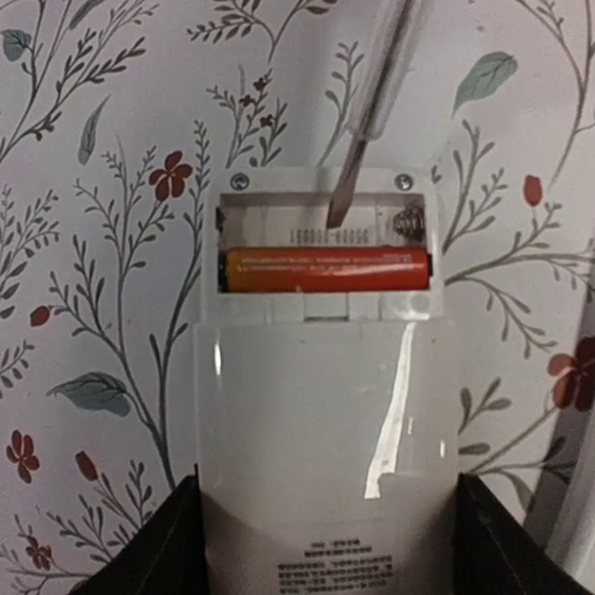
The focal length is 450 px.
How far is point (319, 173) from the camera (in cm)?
9.6
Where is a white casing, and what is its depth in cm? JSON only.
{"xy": [328, 438], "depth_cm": 8.5}
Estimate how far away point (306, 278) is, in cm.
9.2
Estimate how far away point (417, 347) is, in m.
0.089
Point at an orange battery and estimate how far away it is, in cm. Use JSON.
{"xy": [251, 270], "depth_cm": 9.1}
